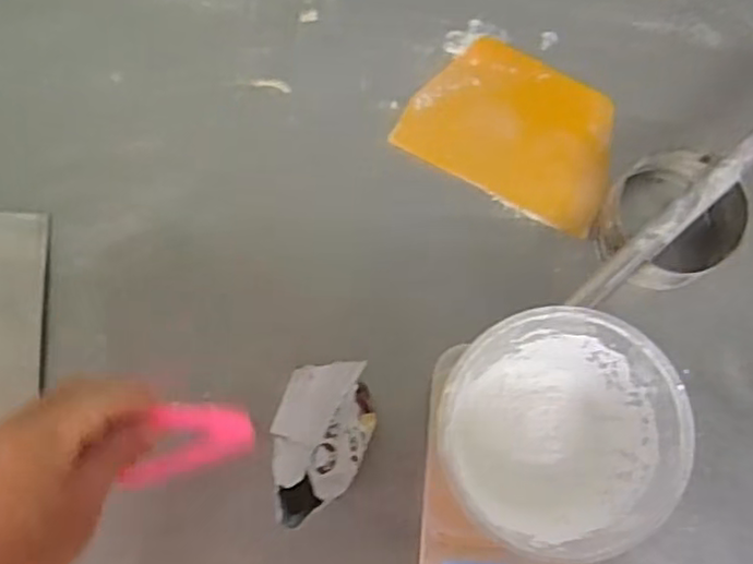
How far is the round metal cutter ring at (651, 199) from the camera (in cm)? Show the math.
Edges: (596, 223), (747, 223)
Actual size ≈ 12.8 cm
Size in pixels = 747 - 596 = 151 px
Focal length ≈ 740 px
Distance from the camera = focal length * actual size / size in pixels = 740 * 12.8 / 151 = 62.7 cm
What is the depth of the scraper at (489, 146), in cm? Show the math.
Edges: (416, 91), (607, 191)
Actual size ≈ 19.3 cm
Size in pixels = sqrt((607 - 416)^2 + (191 - 91)^2) = 216 px
Distance from the camera = focal length * actual size / size in pixels = 740 * 19.3 / 216 = 66.1 cm
